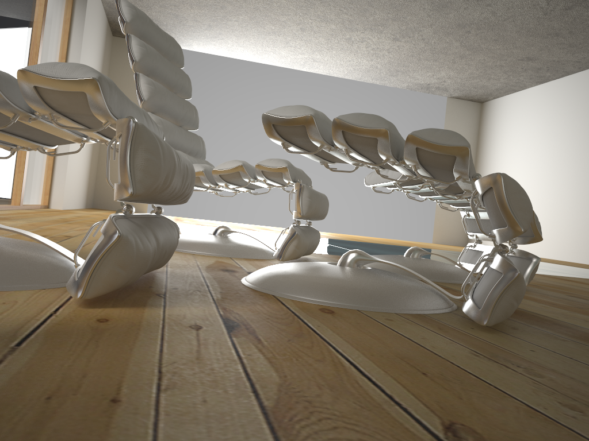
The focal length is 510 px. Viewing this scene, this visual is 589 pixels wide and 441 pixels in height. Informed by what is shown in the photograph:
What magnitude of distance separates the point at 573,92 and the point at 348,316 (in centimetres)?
690

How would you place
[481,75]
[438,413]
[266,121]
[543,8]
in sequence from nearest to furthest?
1. [438,413]
2. [266,121]
3. [543,8]
4. [481,75]

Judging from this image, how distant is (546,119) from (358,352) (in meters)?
7.36

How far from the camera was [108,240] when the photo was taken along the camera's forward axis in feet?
2.57

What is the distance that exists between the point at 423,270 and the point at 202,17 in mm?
5173

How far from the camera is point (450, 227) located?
8.49 m

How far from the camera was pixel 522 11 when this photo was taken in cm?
504

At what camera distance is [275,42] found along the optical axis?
6714 millimetres

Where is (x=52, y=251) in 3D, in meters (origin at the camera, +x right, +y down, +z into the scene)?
(-0.50, 0.10, 1.06)

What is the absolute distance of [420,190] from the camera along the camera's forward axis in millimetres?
2102

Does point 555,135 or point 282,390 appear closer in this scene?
point 282,390

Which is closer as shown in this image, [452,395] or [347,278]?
[452,395]

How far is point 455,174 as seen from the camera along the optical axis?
3.47ft

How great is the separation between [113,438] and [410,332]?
2.00ft

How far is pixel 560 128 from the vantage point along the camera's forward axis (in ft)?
22.3

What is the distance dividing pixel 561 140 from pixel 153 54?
624 cm

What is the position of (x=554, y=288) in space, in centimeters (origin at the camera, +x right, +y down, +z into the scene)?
(107, 35, 211)

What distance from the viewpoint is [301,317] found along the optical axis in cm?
90

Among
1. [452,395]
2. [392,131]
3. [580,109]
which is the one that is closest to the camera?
[452,395]

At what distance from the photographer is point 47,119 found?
908 mm

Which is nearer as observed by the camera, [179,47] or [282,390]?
[282,390]

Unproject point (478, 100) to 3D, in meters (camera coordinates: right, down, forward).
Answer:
(3.06, -1.74, 8.49)

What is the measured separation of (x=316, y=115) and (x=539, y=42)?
5653mm
